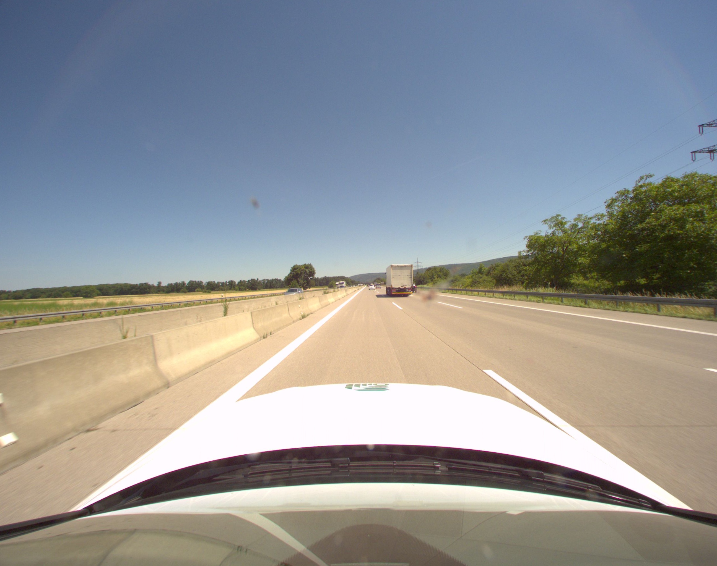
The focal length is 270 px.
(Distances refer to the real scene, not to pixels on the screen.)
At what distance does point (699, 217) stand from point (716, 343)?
1714cm

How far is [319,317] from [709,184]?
26.1m

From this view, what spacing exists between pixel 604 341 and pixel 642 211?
22214mm

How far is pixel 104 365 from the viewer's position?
3.38 m

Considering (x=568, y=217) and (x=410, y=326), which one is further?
(x=568, y=217)

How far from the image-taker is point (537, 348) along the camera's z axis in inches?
242

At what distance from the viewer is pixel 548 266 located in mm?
32298

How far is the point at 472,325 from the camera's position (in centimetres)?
964

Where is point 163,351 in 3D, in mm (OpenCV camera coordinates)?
(-3214, 1112, 4305)

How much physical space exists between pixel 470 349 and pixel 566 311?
10691mm

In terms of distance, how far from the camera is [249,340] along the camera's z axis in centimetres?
692

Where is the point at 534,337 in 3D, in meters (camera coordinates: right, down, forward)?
(4.67, 1.51, 7.33)

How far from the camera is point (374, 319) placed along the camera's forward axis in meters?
11.5

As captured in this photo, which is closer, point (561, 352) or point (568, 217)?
point (561, 352)

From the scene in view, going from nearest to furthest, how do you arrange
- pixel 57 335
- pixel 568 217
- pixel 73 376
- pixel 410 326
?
pixel 73 376, pixel 57 335, pixel 410 326, pixel 568 217

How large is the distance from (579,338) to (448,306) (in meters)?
10.2

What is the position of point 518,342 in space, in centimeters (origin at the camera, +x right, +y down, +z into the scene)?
(393, 152, 681)

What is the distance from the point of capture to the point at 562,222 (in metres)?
27.5

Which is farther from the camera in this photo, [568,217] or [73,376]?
[568,217]

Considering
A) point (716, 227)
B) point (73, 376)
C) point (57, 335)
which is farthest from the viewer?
point (716, 227)

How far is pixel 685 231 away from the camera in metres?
17.7

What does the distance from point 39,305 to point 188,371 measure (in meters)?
40.3

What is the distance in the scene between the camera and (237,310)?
1137 cm
